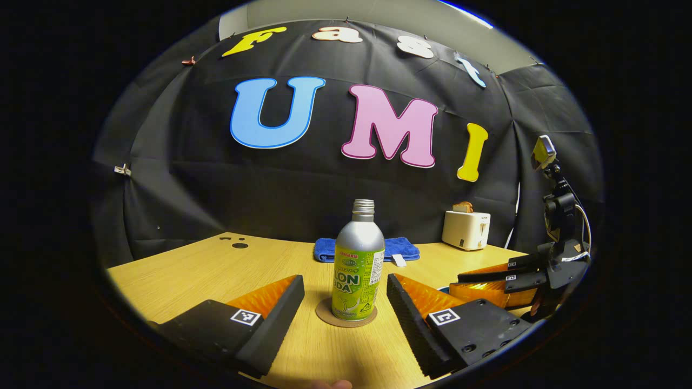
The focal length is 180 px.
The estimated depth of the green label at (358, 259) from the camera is 7.3 in.
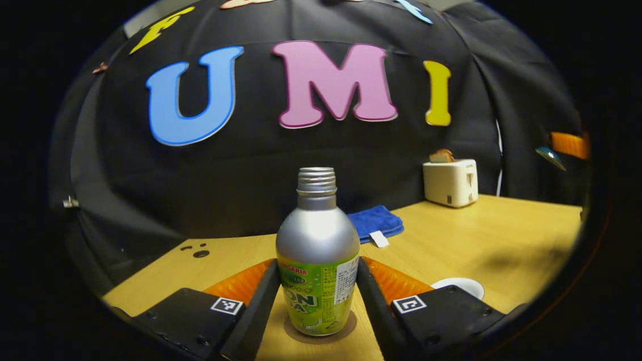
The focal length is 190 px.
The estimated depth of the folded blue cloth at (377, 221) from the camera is 16.9 in.
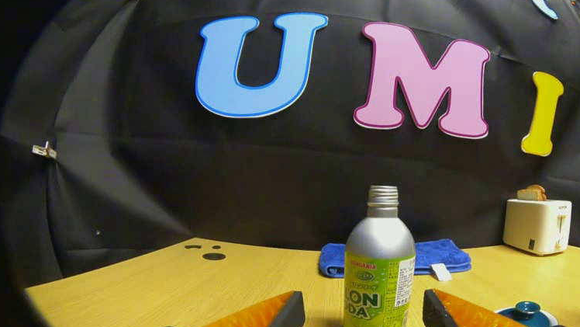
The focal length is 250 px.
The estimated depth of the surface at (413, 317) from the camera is 8.7 in.
